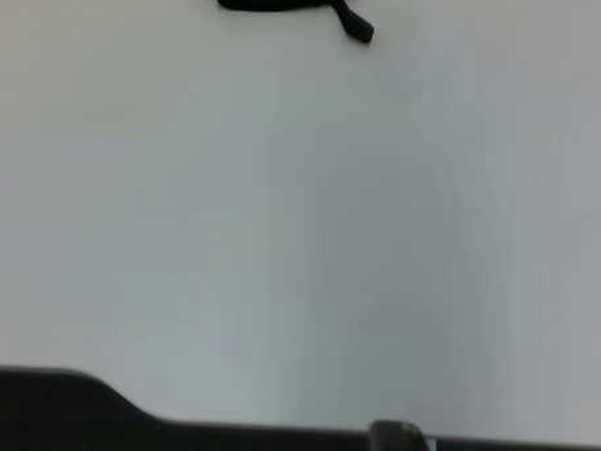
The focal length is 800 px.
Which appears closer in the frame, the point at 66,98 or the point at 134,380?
the point at 134,380

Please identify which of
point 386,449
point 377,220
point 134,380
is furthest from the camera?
point 377,220

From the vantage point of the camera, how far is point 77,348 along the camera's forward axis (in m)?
0.446

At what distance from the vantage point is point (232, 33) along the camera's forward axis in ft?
1.710

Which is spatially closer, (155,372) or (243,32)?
(155,372)

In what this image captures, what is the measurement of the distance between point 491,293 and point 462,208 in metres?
0.054

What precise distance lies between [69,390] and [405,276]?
0.201 meters

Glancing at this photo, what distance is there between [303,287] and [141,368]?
0.103m

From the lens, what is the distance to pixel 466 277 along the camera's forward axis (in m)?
0.476

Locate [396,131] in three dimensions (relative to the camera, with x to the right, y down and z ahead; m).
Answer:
(0.058, -0.057, 0.505)

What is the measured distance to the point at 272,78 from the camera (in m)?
0.512

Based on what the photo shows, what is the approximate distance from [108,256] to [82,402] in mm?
85

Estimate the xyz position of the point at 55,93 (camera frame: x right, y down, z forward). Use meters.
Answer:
(-0.153, -0.082, 0.499)

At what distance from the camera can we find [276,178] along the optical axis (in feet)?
1.606

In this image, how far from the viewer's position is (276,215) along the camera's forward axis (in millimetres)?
481

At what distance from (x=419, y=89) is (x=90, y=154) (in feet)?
0.682

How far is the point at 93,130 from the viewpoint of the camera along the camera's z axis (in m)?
0.492

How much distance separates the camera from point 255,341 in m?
0.454

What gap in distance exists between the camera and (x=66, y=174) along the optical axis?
481mm

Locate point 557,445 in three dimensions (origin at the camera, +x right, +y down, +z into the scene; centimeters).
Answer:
(13.9, 11.9, 44.6)

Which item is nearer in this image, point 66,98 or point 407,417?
point 407,417

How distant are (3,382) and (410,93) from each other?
0.298m

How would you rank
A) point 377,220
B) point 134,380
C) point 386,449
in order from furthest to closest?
point 377,220, point 134,380, point 386,449
